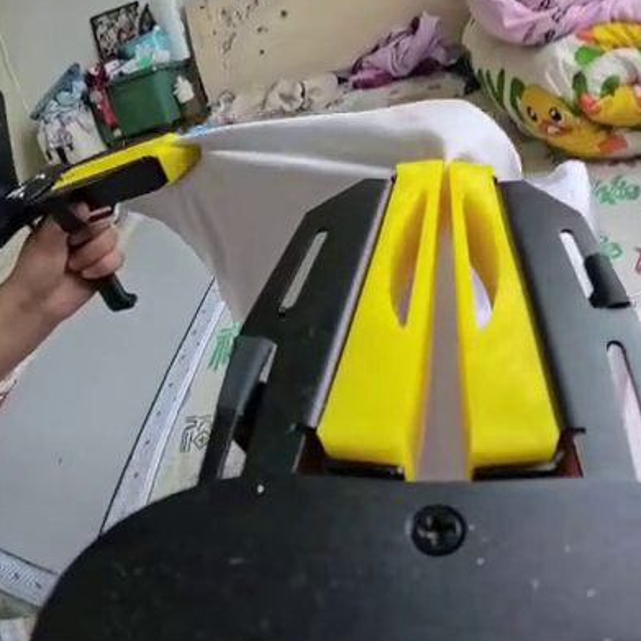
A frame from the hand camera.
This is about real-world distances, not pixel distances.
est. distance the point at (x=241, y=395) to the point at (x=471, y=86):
2.00 m
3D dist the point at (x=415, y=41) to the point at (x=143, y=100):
1.49 m
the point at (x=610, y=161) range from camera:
1.05 m
